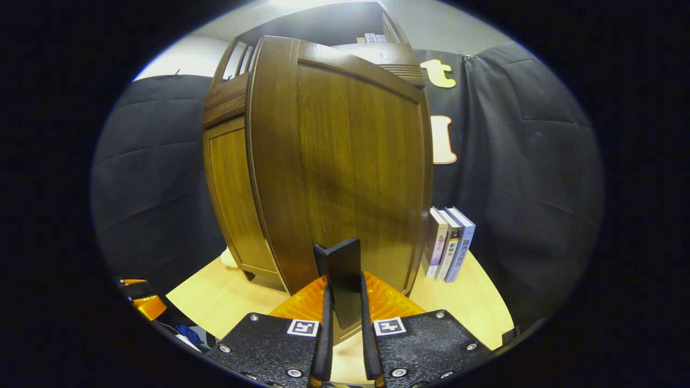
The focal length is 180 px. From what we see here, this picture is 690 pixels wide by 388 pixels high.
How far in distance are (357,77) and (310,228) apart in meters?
0.128

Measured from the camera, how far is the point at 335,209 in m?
0.115

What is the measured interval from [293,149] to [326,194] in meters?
0.038

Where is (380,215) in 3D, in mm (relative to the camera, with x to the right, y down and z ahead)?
(29, 17, 147)

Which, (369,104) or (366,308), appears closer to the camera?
(366,308)

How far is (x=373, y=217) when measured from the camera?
0.465 ft

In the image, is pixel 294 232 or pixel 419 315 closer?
pixel 419 315

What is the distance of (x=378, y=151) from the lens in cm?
13.2

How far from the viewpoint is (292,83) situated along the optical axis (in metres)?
0.076

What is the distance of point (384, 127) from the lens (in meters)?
0.131

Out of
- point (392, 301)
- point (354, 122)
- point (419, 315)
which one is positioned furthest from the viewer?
point (354, 122)

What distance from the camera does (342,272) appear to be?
104 millimetres

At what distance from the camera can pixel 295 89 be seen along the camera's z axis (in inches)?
3.10

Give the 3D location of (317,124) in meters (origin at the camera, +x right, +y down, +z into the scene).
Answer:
(-0.017, -0.050, 0.094)

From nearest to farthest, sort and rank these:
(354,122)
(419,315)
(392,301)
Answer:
(419,315)
(392,301)
(354,122)

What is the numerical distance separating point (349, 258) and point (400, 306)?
0.160 ft

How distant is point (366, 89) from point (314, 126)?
0.061 m

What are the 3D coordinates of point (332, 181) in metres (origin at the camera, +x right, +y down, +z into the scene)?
(-0.009, -0.012, 0.110)

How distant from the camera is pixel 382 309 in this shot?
0.072 m

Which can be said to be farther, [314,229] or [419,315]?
[314,229]

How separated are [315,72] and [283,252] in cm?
12.9

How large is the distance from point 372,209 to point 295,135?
0.087 metres

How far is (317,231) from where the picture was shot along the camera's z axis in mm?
107
